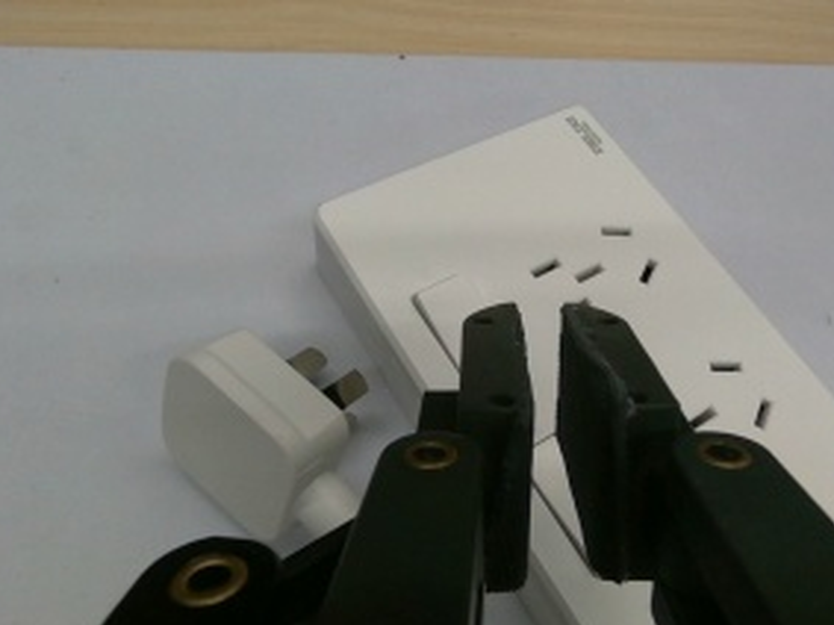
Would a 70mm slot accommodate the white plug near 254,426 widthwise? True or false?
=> True.
